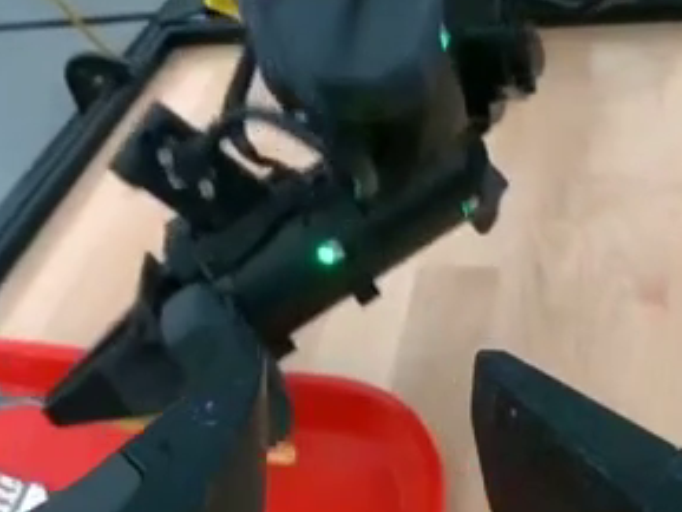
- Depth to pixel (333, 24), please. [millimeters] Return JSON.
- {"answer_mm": 253}
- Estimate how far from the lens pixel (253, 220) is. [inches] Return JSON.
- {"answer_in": 11.8}
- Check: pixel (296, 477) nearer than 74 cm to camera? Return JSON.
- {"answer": true}
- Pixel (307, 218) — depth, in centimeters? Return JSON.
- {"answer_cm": 29.8}
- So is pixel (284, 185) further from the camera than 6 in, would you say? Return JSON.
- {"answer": true}
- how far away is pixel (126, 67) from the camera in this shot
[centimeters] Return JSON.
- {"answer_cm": 72.9}
